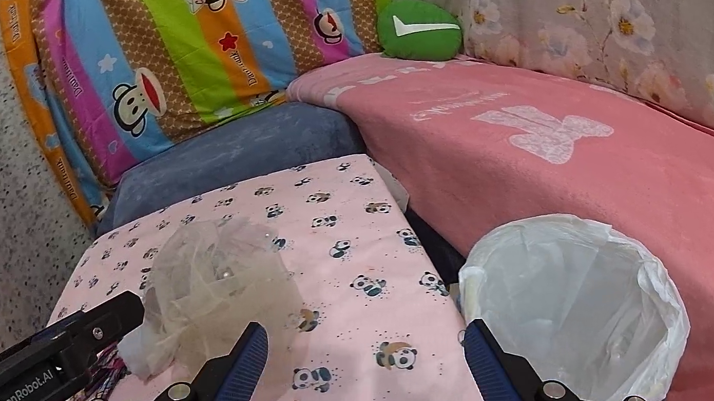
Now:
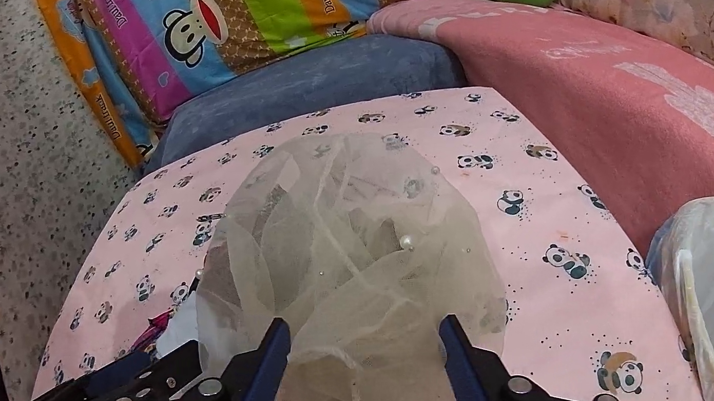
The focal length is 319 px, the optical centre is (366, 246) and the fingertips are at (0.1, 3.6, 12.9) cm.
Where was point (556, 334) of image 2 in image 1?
[348, 331]
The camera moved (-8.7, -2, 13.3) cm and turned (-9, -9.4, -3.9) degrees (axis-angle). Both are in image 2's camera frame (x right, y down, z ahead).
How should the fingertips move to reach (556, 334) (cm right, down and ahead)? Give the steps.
In image 1: (348, 331)
Lens distortion: too large to triangulate
Depth: about 16.3 cm
Right of the camera: about 11.5 cm
Down from the camera: about 5.4 cm
From the fingertips = (right, down, depth) - fingertips = (11.5, 5.4, 16.3) - (0.1, 3.6, 12.9) = (11.4, 1.8, 3.4) cm
Between the fingers? no
